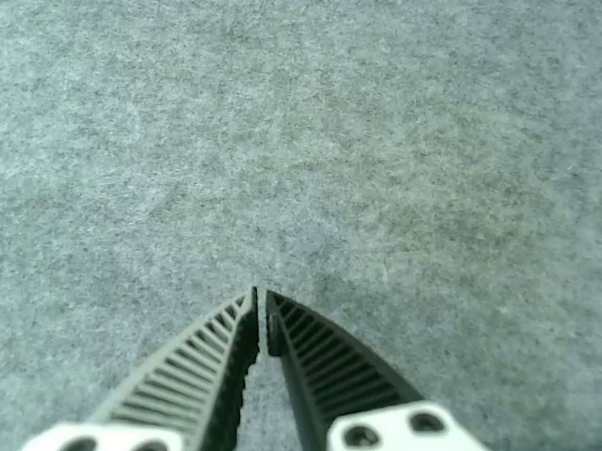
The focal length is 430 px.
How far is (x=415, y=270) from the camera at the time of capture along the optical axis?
0.595 feet

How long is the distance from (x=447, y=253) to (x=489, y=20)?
12.0cm

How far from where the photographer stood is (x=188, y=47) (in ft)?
0.687

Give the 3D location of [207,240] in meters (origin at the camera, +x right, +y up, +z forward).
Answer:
(-0.037, -0.008, 0.185)

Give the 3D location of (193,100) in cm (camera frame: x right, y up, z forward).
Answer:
(-4.7, 5.8, 20.3)

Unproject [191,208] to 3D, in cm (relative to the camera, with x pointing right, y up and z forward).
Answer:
(-4.5, 0.6, 18.9)

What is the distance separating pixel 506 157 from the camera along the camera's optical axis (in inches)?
7.64

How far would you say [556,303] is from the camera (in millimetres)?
179

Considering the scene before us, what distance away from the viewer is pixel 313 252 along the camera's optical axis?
18.4 centimetres

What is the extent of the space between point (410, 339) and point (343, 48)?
138mm

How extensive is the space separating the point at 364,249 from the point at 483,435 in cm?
8.6

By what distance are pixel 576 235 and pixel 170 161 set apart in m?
0.182

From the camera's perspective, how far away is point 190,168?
0.636 ft

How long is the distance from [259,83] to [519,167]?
126 millimetres

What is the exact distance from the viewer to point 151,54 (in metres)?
0.208

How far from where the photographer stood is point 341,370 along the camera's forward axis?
92mm

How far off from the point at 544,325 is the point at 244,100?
0.164m

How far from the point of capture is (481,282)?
0.592ft
